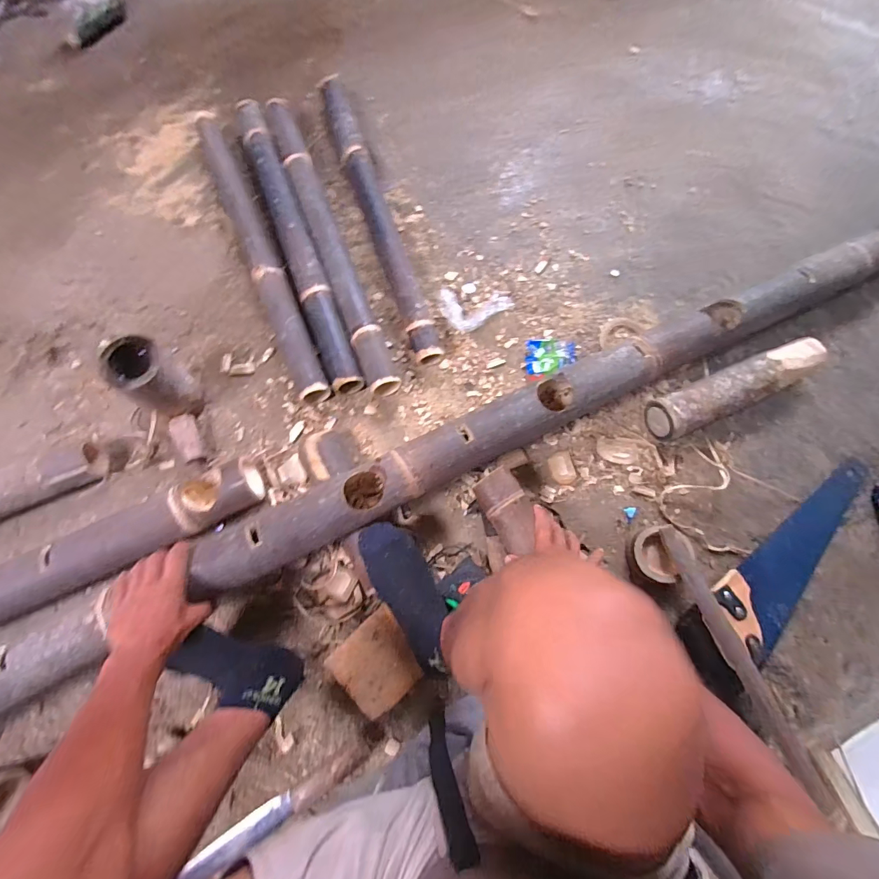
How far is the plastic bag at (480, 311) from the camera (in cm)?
80.8
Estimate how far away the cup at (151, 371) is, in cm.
70.7
